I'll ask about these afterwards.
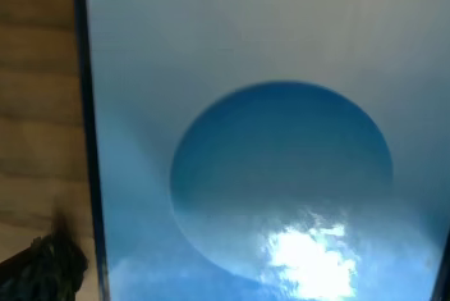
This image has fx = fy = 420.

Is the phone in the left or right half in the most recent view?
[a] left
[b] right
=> b
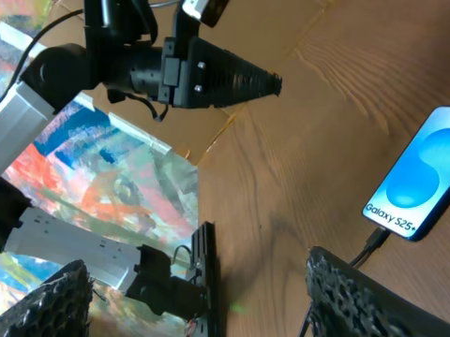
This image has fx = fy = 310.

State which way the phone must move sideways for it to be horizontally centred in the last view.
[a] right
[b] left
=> b
